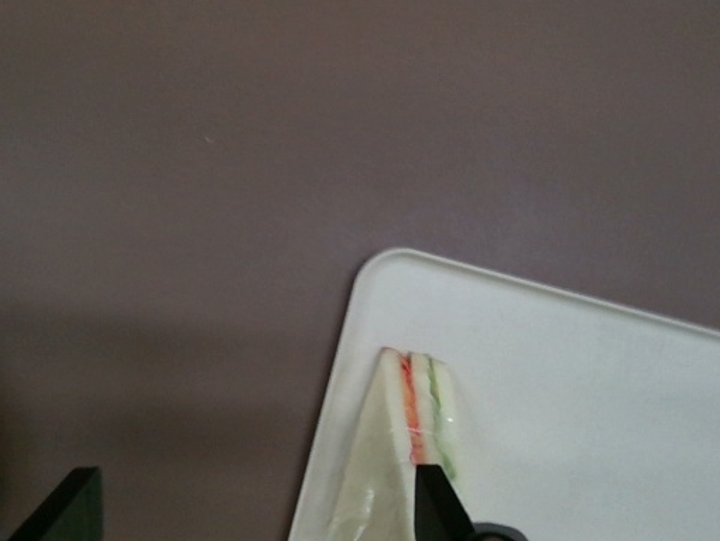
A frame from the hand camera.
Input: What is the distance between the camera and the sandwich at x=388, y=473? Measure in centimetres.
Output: 38.2 centimetres.
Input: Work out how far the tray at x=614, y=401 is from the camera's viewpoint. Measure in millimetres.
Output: 404 millimetres.
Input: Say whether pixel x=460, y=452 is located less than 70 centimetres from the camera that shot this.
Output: Yes.
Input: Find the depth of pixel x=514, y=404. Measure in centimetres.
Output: 39.5 centimetres.
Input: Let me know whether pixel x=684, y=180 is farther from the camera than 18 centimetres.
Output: Yes.
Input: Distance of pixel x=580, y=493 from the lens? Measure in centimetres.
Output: 40.0 centimetres.
